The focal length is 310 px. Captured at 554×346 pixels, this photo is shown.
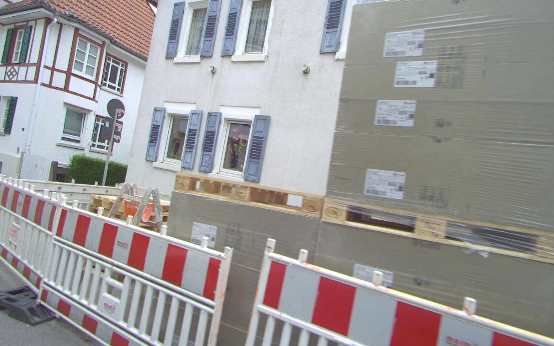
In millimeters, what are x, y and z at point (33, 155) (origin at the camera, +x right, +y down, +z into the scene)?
(-9587, -677, 11959)

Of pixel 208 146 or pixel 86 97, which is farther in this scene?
pixel 86 97

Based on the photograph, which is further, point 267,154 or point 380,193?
point 267,154

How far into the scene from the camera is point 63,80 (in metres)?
13.2

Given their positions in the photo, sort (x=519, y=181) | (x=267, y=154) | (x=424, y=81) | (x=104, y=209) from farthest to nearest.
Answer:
(x=267, y=154) > (x=104, y=209) > (x=424, y=81) > (x=519, y=181)

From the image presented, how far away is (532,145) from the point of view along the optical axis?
1566 mm

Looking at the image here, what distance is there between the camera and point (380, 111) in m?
1.88

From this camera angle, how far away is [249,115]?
7.56m

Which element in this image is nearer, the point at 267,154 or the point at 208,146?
the point at 267,154

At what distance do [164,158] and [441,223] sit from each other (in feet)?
27.3

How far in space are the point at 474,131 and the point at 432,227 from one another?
54 centimetres

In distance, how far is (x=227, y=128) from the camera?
795 centimetres

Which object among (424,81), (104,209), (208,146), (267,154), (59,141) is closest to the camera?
(424,81)

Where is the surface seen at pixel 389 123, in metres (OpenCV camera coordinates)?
(0.66, -0.28, 1.83)

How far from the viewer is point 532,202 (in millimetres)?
1555

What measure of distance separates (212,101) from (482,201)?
7.32 metres

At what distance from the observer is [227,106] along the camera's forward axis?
7.89 metres

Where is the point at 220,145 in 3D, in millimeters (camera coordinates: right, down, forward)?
(-1446, -687, 7900)

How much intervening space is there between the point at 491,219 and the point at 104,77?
17.3m

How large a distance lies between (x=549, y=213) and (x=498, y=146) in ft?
1.24

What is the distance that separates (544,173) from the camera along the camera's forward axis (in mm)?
1545

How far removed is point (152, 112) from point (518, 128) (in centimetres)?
909

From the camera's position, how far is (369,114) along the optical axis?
74.7 inches
